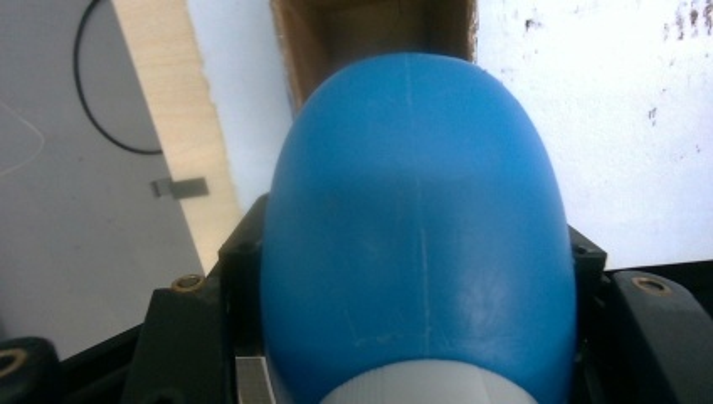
Between pixel [126, 61] and pixel [375, 276], which is at greater depth? Reply in plain English. Of pixel [126, 61] and pixel [375, 276], the one with the larger depth is pixel [126, 61].
What's the z-distance of pixel [37, 170] from the camera? (Unit: centimetres) Reply in plain English. Judging by eye, pixel [37, 170] is 110.5 cm from the camera.
How far does pixel [89, 320] sit from pixel [37, 170]? (Unit: centimetres) Reply in plain English. A straight line from pixel [37, 170] to pixel [89, 320] would be 55.9 cm long.
What's the distance between pixel [359, 372] and pixel [375, 276]? (Unit: centimetres) Reply in plain English. The Euclidean distance from pixel [359, 372] to pixel [375, 276] measures 1.6 cm.
Which is the closer of the two, pixel [459, 236] or pixel [89, 320]? Reply in plain English. Between pixel [459, 236] and pixel [89, 320], the one that comes first in depth is pixel [459, 236].
Estimate, in the real 3D scene, the distance from pixel [407, 184] to pixel [126, 61]. (Unit: centimetres) Reply in plain English. Measured in 3D, the distance from pixel [407, 184] to pixel [126, 61] is 116.8 cm.
What's the distance from my viewpoint to pixel [407, 184]? (Unit: centimetres) Reply in plain English. From where the picture was taken, pixel [407, 184] is about 6.6 cm away.
